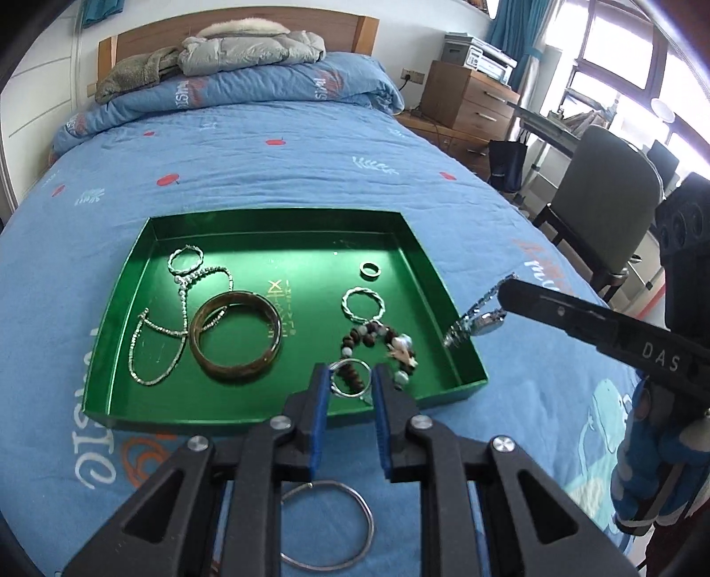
From where this photo was taken, how far away is the spot at (218, 374)?
17.4cm
Which sits further from the lens, the green tray at (132, 284) or the spot at (531, 311)? Don't guess: give 'N/A' if it isn't shown.
the green tray at (132, 284)
Looking at this photo, what's the depth of the spot at (374, 478)?
15.6cm
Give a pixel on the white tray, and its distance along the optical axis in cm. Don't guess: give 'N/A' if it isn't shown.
N/A
